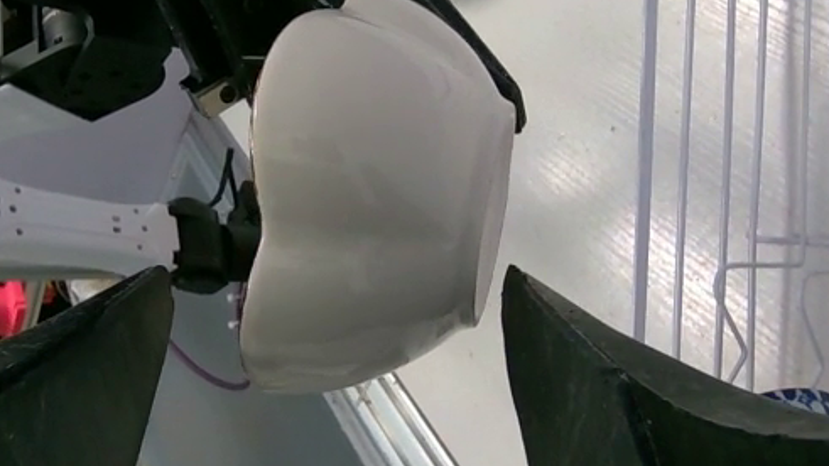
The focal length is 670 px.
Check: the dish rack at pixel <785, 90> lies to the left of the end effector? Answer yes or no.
No.
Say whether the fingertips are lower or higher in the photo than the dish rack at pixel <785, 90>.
Lower.
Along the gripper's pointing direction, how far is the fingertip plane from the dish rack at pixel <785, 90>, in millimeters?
198
